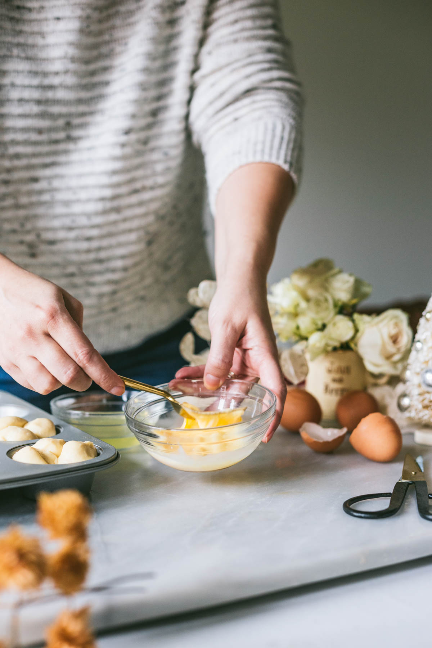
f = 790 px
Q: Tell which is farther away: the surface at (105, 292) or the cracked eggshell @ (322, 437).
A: the surface at (105, 292)
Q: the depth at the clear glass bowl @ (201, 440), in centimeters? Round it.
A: about 69 cm
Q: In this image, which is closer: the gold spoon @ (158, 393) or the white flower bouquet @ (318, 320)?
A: the gold spoon
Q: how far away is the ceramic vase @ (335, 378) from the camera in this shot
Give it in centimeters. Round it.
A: about 94 cm
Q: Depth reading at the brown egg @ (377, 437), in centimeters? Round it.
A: about 78 cm
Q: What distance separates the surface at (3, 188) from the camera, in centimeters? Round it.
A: about 96 cm
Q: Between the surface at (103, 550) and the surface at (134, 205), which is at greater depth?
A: the surface at (134, 205)
